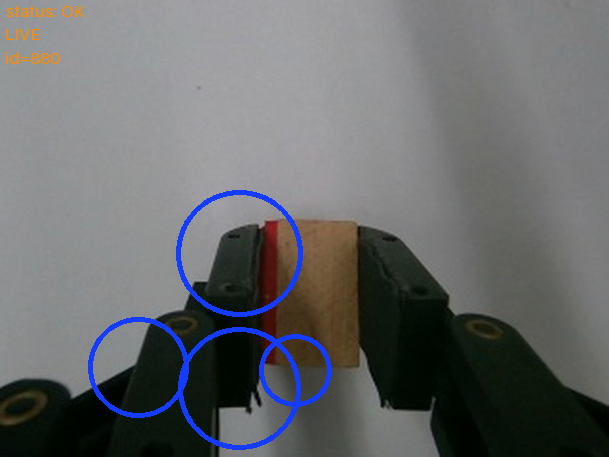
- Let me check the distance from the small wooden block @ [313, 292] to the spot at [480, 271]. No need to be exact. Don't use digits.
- sixty-eight millimetres
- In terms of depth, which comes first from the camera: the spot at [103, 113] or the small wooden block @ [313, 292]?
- the small wooden block @ [313, 292]
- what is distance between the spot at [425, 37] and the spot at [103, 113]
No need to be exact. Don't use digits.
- one hundred nine millimetres
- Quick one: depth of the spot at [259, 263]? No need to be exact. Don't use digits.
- eighty-four millimetres
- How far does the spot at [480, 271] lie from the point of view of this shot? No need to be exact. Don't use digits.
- one hundred twenty-seven millimetres
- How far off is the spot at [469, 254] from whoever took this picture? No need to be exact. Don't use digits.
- one hundred twenty-eight millimetres
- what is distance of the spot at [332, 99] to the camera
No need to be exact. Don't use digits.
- one hundred thirty-five millimetres
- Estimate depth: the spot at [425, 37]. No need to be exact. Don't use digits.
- one hundred forty-one millimetres
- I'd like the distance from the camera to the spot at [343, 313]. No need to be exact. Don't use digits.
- eighty-one millimetres
